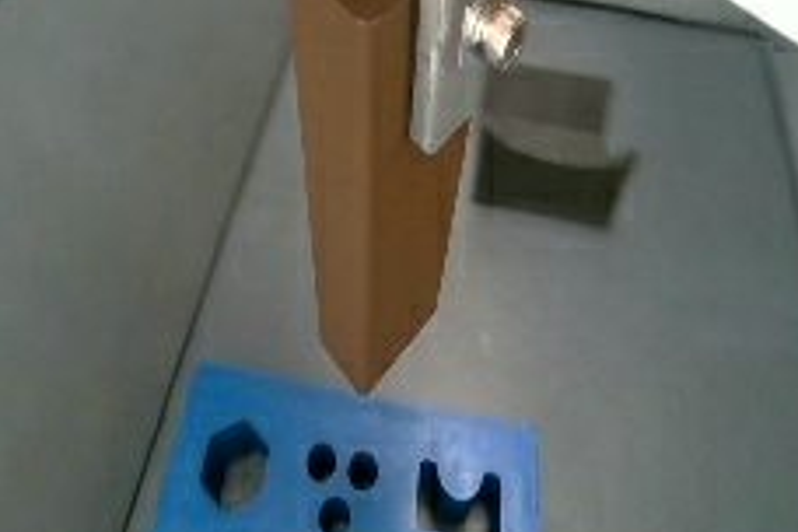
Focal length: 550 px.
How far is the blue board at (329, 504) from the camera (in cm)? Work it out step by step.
Actual span: about 22.7 cm
Edge pixels: (162, 504), (537, 504)
Span in the image = 537 - 162 = 375 px
Distance = focal length * actual span / span in the image = 550 * 22.7 / 375 = 33.3 cm
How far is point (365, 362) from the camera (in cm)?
21.0
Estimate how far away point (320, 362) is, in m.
0.426
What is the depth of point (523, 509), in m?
0.328
